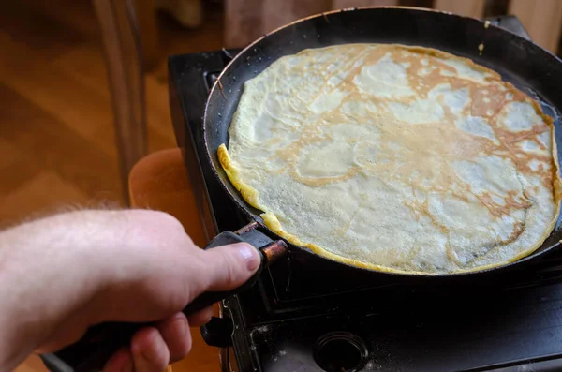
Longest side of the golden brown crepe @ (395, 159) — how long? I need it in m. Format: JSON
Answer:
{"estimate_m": 0.220}
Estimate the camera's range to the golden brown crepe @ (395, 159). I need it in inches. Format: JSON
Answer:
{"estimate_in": 23.6}
